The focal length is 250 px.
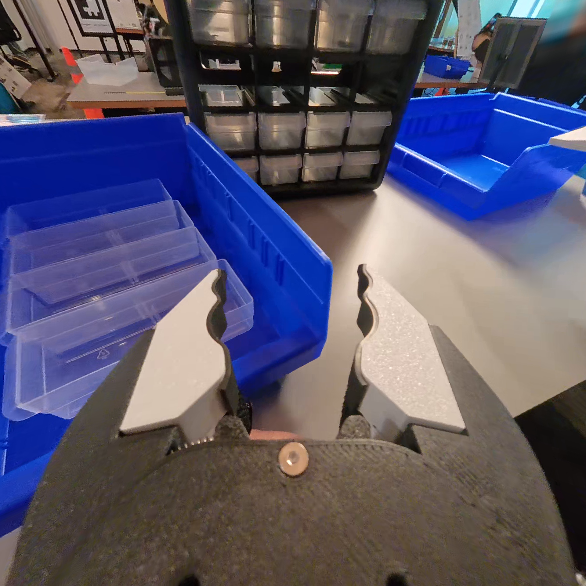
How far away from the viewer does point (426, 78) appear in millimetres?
1882

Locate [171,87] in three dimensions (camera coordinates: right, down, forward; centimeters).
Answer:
(-75.0, -126.8, 151.7)

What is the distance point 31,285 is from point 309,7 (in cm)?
33.9

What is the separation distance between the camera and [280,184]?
1.154 feet

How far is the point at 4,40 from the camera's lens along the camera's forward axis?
10.842 feet

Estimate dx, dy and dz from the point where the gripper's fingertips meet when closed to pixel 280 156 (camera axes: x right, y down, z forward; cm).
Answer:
(-1.6, -16.2, 16.8)

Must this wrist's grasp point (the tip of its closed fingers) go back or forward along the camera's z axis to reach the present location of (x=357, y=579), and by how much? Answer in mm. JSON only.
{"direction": "back", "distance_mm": 115}

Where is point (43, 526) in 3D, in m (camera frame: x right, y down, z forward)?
(-0.046, 0.043, 0.045)

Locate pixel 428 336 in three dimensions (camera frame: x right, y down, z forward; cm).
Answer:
(4.7, 1.5, 8.5)

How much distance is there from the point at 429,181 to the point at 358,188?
110mm

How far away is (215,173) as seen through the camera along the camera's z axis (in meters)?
0.222

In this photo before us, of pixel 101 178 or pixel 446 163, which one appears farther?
pixel 446 163

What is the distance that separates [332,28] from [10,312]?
1.208 feet

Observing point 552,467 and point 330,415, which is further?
point 552,467

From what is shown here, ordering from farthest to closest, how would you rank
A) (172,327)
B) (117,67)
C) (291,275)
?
(117,67), (291,275), (172,327)

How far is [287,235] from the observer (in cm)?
14.9

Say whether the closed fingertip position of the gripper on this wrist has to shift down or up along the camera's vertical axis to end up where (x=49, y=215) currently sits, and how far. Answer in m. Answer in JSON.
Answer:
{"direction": "up", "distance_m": 0.063}

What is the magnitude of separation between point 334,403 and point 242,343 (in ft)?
0.279

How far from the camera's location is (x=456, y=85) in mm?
1862

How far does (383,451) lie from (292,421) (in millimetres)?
135

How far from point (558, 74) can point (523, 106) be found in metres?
1.959

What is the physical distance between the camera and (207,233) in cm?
29.1

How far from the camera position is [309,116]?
11.61 inches

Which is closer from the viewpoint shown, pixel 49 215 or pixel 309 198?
pixel 49 215

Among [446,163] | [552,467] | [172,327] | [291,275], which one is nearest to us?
[172,327]

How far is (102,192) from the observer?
10.41 inches

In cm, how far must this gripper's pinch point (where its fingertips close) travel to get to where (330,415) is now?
11.0
